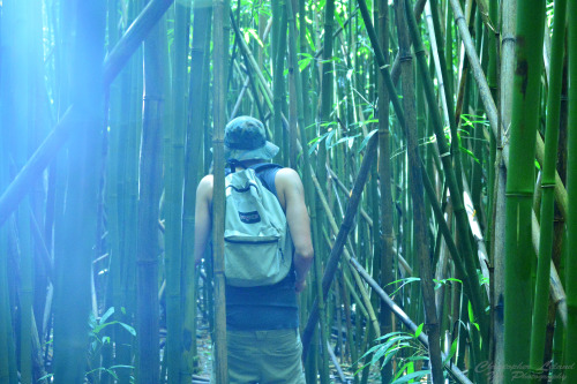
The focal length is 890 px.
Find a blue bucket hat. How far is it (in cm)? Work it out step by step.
Position in the image: (247, 141)
Opposite edges: (224, 129), (276, 153)
Apparent size = sqrt((276 - 224)**2 + (153 - 129)**2) = 57 px
Physical size ~ 22.2 cm
Distance = focal length * physical size / apparent size = 890 * 22.2 / 57 = 346.6 cm
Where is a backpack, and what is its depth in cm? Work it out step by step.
Position in the image: (254, 232)
Opposite edges: (247, 167), (260, 285)
Apparent size = sqrt((260 - 247)**2 + (285 - 167)**2) = 119 px
Physical size ~ 43.8 cm
Distance = focal length * physical size / apparent size = 890 * 43.8 / 119 = 327.6 cm
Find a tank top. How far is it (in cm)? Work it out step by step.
Position in the image: (263, 296)
Opposite edges: (261, 330), (271, 164)
Apparent size = sqrt((271 - 261)**2 + (330 - 164)**2) = 166 px
Physical size ~ 63.3 cm
Distance = focal length * physical size / apparent size = 890 * 63.3 / 166 = 339.4 cm
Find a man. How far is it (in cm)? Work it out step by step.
Position in the image: (269, 303)
Opposite edges: (248, 117), (269, 382)
Apparent size = sqrt((269 - 248)**2 + (382 - 117)**2) = 266 px
Physical size ~ 101.9 cm
Distance = focal length * physical size / apparent size = 890 * 101.9 / 266 = 340.9 cm
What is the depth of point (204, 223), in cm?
337.5
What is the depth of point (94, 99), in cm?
184.3
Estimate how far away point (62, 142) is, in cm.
185.5
